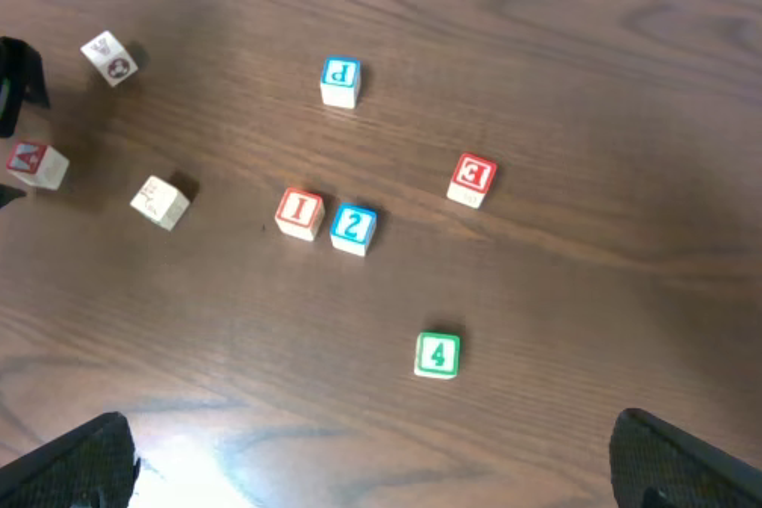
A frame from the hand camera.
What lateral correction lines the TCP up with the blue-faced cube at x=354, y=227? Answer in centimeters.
Left by 1.0 centimeters.
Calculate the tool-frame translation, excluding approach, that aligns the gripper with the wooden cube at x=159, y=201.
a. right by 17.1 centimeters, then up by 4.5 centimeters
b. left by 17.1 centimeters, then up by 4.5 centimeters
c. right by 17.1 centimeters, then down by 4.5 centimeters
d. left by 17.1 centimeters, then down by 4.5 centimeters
d
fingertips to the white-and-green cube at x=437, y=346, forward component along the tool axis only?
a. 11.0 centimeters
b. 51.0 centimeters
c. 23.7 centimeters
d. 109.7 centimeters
c
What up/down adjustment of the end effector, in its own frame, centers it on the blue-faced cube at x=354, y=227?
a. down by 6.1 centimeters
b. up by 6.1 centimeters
a
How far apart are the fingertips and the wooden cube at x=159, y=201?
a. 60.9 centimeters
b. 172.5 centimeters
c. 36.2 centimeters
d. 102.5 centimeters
c
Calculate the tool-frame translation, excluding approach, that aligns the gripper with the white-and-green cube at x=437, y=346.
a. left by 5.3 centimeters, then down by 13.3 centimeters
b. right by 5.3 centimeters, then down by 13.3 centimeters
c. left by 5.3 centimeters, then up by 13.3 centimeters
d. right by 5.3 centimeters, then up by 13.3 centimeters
b
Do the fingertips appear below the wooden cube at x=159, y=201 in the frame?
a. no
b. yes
b
